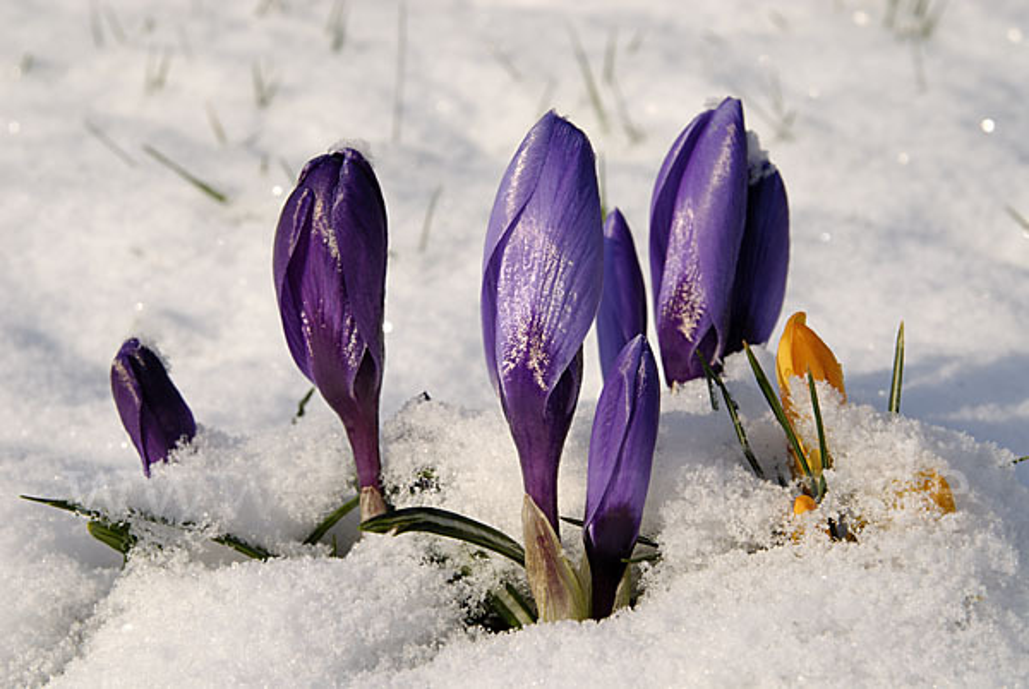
The camera depth at the yellow crocus flower at (798, 365) is 243 millimetres.
The depth of the striped purple petal at (542, 293) is 223 millimetres.
The depth of the green sheath at flower base at (551, 569) is 230 millimetres.
